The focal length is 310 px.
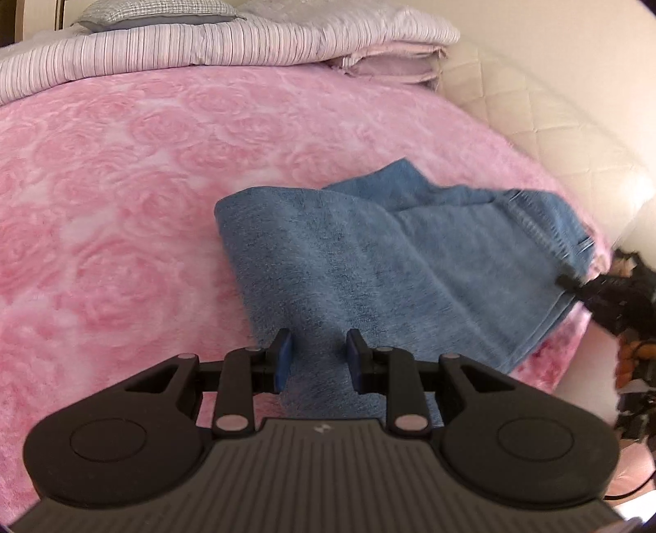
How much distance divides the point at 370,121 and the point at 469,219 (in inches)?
13.79

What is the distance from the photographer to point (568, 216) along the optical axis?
1.339 ft

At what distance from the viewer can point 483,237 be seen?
1.043 ft

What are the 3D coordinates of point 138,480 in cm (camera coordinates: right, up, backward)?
(-3.5, -4.0, -3.8)

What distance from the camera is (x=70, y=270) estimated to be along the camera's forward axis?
0.606 ft

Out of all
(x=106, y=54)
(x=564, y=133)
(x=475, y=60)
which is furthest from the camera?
(x=475, y=60)

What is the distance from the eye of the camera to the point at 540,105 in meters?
0.73

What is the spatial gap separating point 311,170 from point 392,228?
0.17m

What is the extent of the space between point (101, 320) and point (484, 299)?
315mm

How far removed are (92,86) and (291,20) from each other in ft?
1.89

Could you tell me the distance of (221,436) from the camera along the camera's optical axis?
0.186 feet

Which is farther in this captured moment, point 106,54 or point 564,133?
point 564,133

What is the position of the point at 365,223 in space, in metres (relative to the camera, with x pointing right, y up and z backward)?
(0.032, 0.034, -0.250)

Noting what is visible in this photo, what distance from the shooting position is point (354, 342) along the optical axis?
122 millimetres

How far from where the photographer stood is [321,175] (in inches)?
14.91

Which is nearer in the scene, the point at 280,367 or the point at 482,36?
the point at 280,367

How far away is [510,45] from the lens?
0.85m
